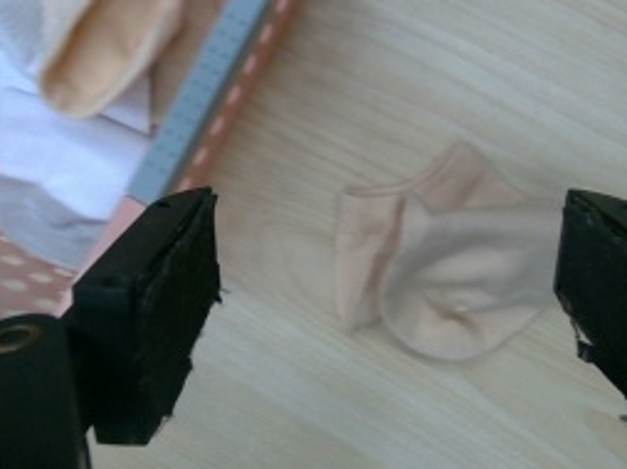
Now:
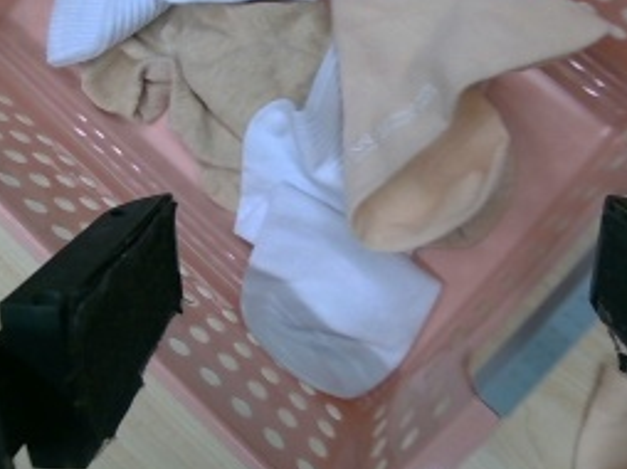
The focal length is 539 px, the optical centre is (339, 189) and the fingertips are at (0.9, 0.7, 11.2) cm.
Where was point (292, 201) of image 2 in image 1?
[20, 103]
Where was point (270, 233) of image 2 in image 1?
[8, 139]
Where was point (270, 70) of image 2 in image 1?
out of view
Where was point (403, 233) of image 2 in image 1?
[100, 95]
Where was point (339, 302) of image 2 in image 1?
[86, 189]
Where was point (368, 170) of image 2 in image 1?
[53, 42]
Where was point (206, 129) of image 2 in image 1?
out of view
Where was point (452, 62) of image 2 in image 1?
out of view
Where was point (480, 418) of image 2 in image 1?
[127, 210]
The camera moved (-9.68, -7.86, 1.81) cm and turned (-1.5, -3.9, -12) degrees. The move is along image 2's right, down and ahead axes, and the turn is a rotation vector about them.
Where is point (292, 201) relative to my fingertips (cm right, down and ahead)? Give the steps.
Same point in image 1: (20, 103)
Lens distortion: small
Corrected for the turn = (20, 103) rotated by (1.5, 3.9, 12) degrees = (91, 33)
Shift in x = 91 - 292 = -201 px
Pixels from centre = 91 - 339 = -248 px
Depth = (focal length * move right - pixels from centre * move ahead) / shift = (539 * (-9.68) - (-248) * 1.81) / (-201) = (-5217.52 - (-448.88)) / (-201) = -4768.64 / (-201) = 23.7 cm
Right of the camera = (x - centre x) * depth / focal length = (292 - 339) * 23.7 / 539 = -2.1 cm
Down from the camera = (y - centre y) * depth / focal length = (201 - 189) * 23.7 / 539 = 0.5 cm
From the fingertips = (right, down, depth) - fingertips = (-2.1, 0.5, 23.7) - (0.9, 0.7, 11.2) = (-3.0, -0.2, 12.5) cm
If I closed now, would that point be between the fingertips? no
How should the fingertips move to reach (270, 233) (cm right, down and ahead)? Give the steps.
Same point in image 1: (8, 139)
Lens distortion: small
Corrected for the turn = (8, 139) rotated by (1.5, 3.9, 12) degrees = (73, 65)
Shift in x = 73 - 270 = -197 px
Pixels from centre = 73 - 339 = -266 px
Depth = (focal length * move right - pixels from centre * move ahead) / shift = (539 * (-9.68) - (-266) * 1.81) / (-197) = (-5217.52 - (-481.46)) / (-197) = -4736.06 / (-197) = 24.0 cm
Right of the camera = (x - centre x) * depth / focal length = (270 - 339) * 24.0 / 539 = -3.1 cm
Down from the camera = (y - centre y) * depth / focal length = (233 - 189) * 24.0 / 539 = 2.0 cm
From the fingertips = (right, down, depth) - fingertips = (-3.1, 2.0, 24.0) - (0.9, 0.7, 11.2) = (-4.0, 1.3, 12.8) cm
If I closed now, would that point be between the fingertips? no
